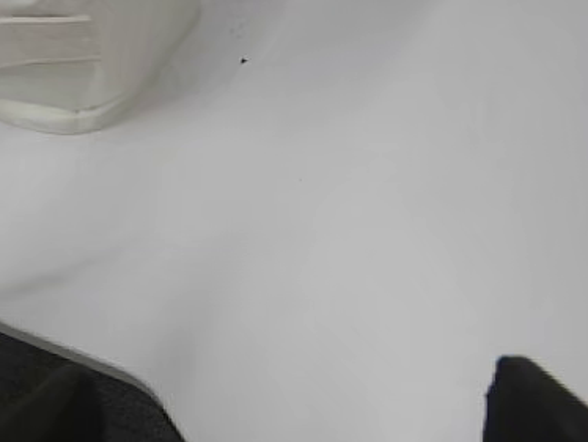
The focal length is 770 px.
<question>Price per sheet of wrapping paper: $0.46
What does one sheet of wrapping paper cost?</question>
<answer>$0.46 per sheet</answer>
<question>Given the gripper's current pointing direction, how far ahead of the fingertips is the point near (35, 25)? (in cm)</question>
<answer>Approx. 25.7 centimeters.</answer>
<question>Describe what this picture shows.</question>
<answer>A mostly bare white tabletop with a whitish object partly in view at the top left, a strip of dark floor at the bottom left, and dark gripper parts in the bottom corners.</answer>
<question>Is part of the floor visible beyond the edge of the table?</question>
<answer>Yes, some dark floor shows at the bottom left.</answer>
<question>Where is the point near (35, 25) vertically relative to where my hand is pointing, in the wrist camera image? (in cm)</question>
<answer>Up 2.7 centimeters.</answer>
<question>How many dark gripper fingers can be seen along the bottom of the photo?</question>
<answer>There are two gripper fingers.</answer>
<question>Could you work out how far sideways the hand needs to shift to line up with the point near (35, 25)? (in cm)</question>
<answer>Left 11.0 centimeters.</answer>
